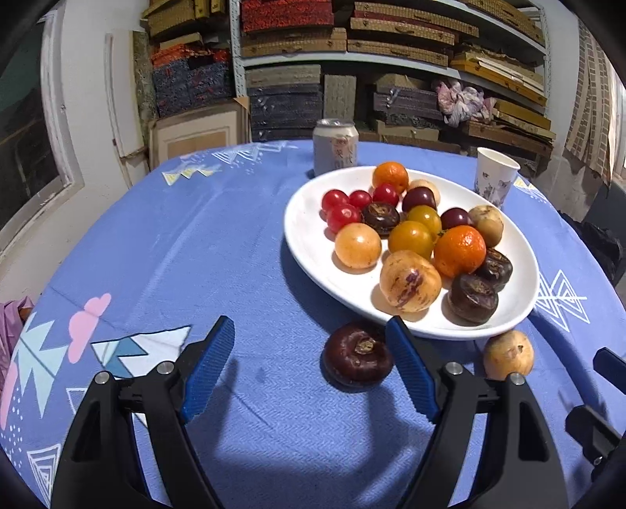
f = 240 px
nearer item, the dark fruit at (357, 354) vs the surface at (328, 253)	the dark fruit at (357, 354)
nearer of the surface at (398, 83) and the surface at (414, 160)	the surface at (414, 160)
the surface at (355, 73) range from camera	98.9 cm
